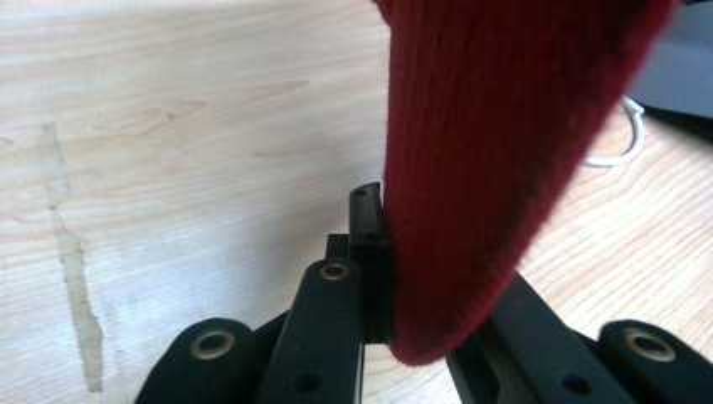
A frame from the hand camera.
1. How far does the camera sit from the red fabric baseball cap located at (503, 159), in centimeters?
4.9
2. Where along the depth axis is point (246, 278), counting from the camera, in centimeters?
17.7
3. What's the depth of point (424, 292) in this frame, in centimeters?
7.3
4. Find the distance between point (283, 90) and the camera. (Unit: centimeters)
25.1
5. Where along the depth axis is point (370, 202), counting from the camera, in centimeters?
11.0
